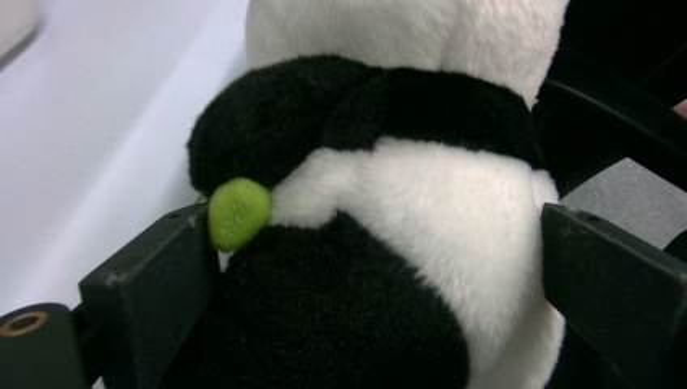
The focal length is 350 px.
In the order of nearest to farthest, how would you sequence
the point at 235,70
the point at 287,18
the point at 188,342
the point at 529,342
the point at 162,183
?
the point at 188,342, the point at 529,342, the point at 287,18, the point at 162,183, the point at 235,70

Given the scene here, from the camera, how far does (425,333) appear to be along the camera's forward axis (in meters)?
0.09

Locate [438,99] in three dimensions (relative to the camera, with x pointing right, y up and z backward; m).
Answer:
(0.029, 0.030, -0.109)

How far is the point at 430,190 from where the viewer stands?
3.96 inches

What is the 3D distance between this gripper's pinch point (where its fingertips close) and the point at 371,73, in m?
0.05

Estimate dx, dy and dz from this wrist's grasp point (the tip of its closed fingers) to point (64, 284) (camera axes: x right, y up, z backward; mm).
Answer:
(-142, -35, -52)

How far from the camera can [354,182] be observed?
0.327ft

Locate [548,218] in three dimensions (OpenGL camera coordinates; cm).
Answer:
(5.3, -0.6, -9.0)

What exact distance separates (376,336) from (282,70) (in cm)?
8.6

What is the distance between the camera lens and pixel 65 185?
188 mm

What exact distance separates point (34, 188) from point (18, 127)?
1.71 inches

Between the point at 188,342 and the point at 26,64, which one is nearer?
the point at 188,342

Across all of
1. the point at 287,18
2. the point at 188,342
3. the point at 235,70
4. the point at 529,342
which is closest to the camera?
the point at 188,342

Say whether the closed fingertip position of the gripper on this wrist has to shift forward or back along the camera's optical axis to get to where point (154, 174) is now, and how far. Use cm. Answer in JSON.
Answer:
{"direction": "forward", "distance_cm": 9.2}

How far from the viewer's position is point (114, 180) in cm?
19.7

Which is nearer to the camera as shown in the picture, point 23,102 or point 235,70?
point 23,102

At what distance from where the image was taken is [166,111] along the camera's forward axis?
22.8 centimetres

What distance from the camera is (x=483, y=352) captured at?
0.10 meters

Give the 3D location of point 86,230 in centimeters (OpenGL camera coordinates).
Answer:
(-13.3, -1.9, -18.0)

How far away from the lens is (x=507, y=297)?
0.10 meters

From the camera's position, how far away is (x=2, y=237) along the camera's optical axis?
169mm

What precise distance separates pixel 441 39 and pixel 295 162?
0.06 m

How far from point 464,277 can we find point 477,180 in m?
0.03

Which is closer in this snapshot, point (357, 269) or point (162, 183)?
point (357, 269)

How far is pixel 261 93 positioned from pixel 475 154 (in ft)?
0.23

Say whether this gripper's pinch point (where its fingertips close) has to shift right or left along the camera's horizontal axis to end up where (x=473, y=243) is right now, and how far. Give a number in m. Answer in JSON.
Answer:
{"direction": "right", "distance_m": 0.027}

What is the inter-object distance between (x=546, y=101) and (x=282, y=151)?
325 millimetres
